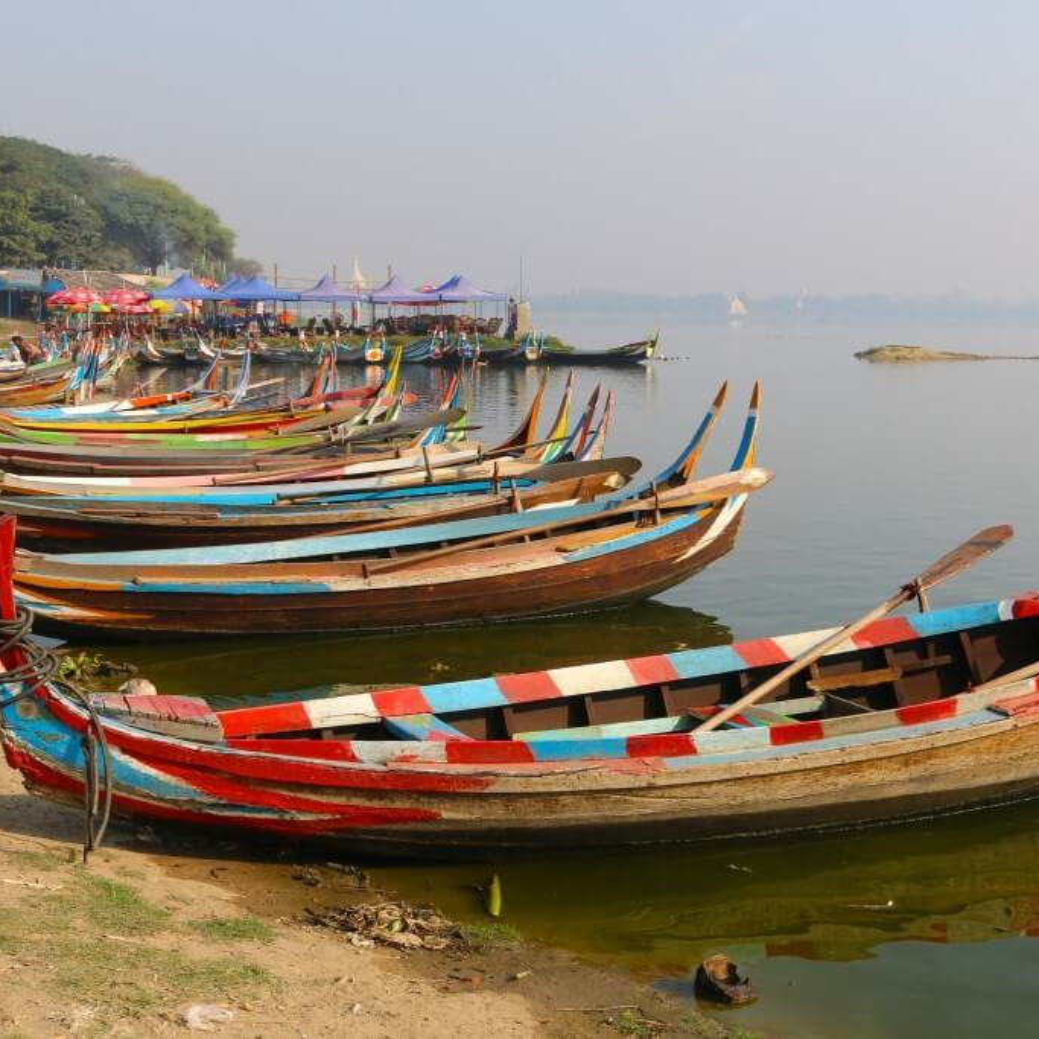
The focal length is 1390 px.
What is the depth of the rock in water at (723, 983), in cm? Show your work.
Edges: (692, 984), (751, 984)
Real span ≈ 27.1 cm
Span in pixels = 751 - 692 = 59 px
Depth = focal length · real span / span in pixels = 1390 · 27.1 / 59 = 638.5 cm
